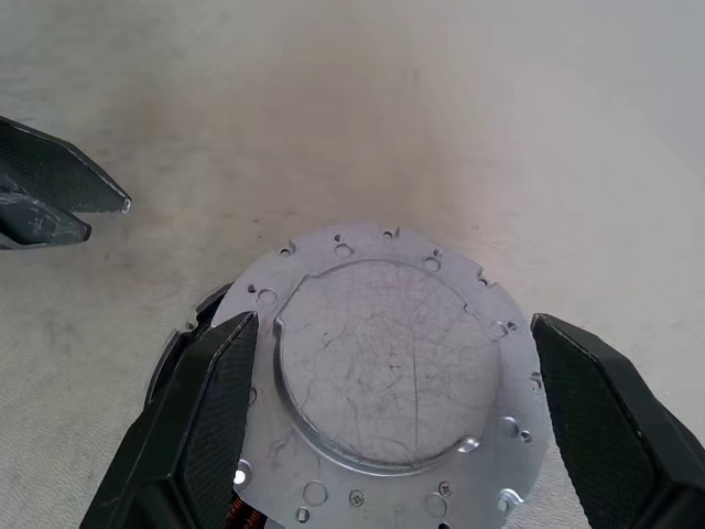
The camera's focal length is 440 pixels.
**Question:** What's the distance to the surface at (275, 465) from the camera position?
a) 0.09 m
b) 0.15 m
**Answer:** a)

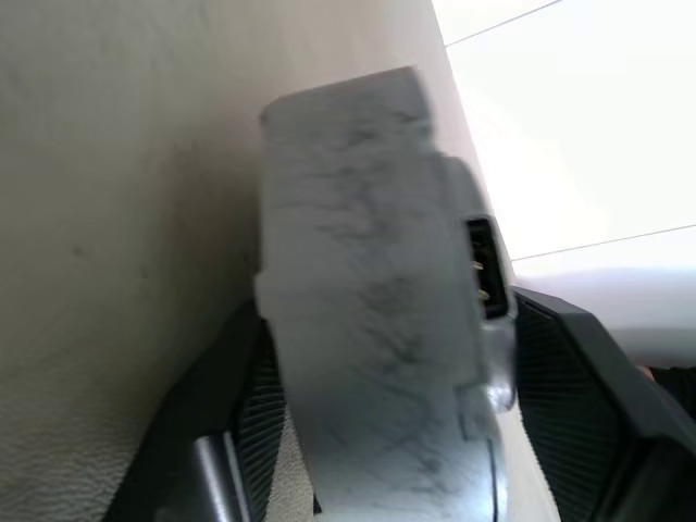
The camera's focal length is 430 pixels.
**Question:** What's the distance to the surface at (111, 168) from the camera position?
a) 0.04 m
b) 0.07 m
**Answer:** b)

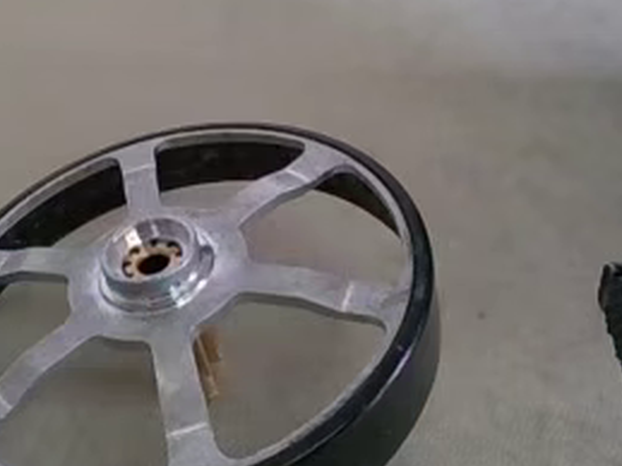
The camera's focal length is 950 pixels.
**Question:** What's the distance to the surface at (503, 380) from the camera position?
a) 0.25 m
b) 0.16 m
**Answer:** b)

